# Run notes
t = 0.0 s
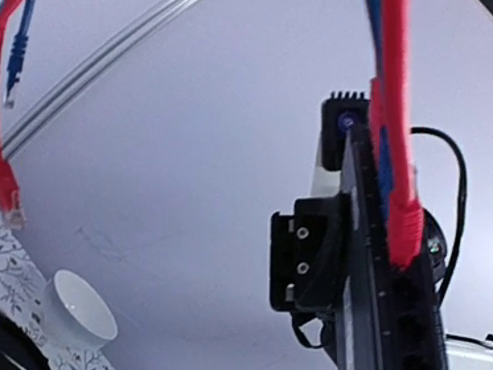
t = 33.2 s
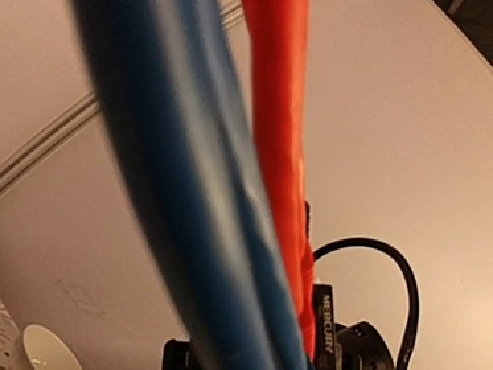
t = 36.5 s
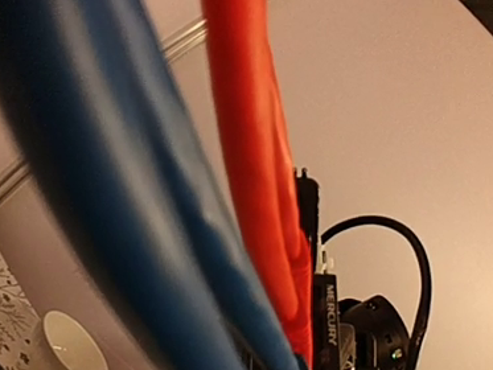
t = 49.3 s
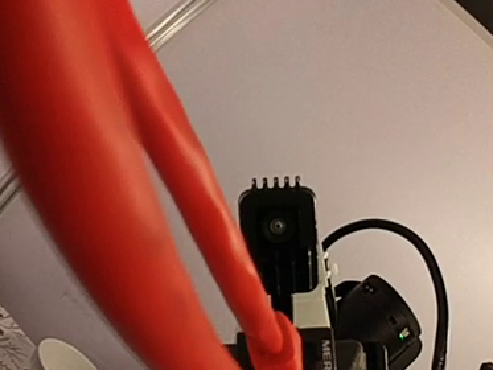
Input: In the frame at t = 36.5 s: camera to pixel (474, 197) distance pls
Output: Approx. 687 millimeters.
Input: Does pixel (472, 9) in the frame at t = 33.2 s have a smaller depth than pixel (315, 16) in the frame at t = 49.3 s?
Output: Nope.
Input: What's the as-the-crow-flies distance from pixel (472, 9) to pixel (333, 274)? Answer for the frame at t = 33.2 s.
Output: Approx. 2259 millimeters.
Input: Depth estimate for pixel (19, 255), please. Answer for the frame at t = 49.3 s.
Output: Approx. 711 millimeters.
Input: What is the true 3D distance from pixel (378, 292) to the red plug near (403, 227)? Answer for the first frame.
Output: Approx. 26 millimeters.
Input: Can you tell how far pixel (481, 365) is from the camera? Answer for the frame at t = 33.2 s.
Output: Approx. 630 millimeters.
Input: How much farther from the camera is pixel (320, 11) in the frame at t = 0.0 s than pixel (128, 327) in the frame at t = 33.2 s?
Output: 110 millimeters.
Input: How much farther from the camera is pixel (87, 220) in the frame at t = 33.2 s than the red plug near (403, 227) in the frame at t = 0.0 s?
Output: 577 millimeters.
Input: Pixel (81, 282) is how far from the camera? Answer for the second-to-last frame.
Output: Approx. 693 millimeters.
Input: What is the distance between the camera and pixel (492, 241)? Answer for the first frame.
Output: Approx. 708 millimeters.
